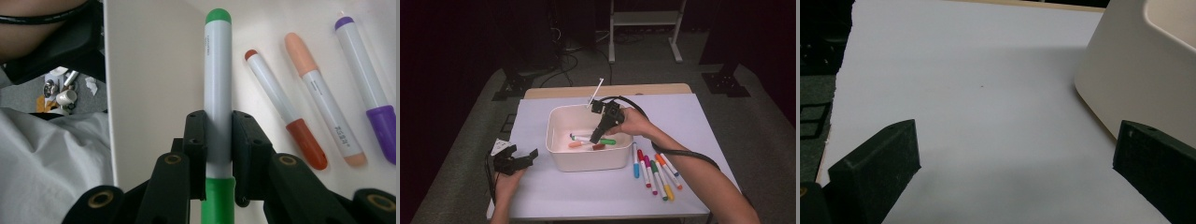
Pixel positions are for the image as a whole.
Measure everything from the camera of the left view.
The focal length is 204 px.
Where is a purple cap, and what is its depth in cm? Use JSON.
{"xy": [382, 131], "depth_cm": 16.1}
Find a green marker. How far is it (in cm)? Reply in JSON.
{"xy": [217, 93], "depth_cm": 9.0}
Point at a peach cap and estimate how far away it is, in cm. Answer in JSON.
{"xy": [301, 54], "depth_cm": 19.3}
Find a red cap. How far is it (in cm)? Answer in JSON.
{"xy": [307, 145], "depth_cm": 17.9}
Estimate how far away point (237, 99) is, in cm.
22.5
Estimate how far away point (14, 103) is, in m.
1.607
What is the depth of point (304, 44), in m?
0.196
